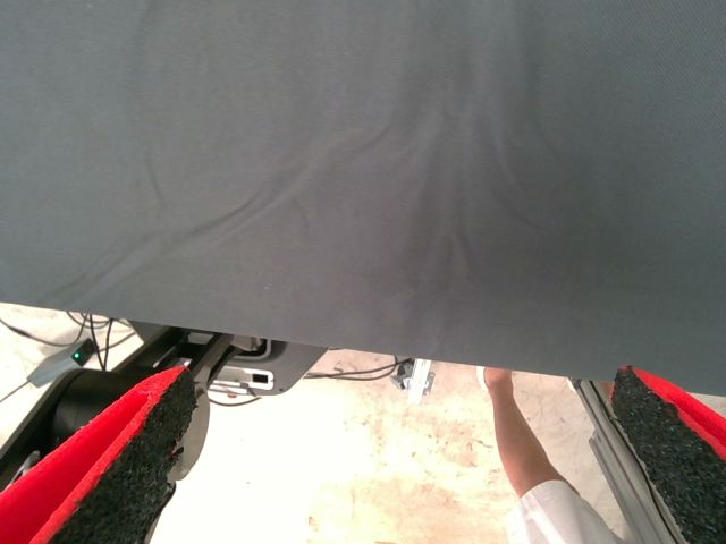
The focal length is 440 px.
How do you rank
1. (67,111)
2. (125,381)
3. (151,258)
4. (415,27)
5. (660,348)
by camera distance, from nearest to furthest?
(415,27) → (67,111) → (151,258) → (660,348) → (125,381)

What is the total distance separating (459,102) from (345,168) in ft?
0.205

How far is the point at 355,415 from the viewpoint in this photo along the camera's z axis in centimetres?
128.9

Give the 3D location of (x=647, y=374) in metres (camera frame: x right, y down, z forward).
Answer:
(0.057, 0.019, 0.087)

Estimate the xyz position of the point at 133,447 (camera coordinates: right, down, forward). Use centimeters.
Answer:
(-3.8, 2.7, 7.1)

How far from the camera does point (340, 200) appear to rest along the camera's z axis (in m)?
0.229

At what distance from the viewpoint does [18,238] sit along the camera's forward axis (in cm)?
24.5

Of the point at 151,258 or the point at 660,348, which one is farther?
the point at 660,348

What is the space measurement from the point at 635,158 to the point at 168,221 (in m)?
0.243

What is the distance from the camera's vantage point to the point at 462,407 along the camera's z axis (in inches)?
49.74

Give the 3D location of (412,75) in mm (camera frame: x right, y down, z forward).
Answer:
(21, -93, 197)

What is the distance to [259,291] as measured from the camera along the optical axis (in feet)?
0.848

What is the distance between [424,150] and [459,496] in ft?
4.912

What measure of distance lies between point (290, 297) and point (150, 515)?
0.187m

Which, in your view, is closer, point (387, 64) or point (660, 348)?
point (387, 64)

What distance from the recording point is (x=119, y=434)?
0.234 feet

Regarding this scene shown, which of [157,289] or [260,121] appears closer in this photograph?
[260,121]

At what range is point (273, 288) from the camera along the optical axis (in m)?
0.257

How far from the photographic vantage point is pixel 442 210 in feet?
0.754

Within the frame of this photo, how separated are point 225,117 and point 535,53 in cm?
14.5

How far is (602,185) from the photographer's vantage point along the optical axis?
0.721ft

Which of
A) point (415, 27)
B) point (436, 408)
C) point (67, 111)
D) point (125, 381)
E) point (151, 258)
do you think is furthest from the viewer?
point (436, 408)

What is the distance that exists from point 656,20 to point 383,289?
177 millimetres
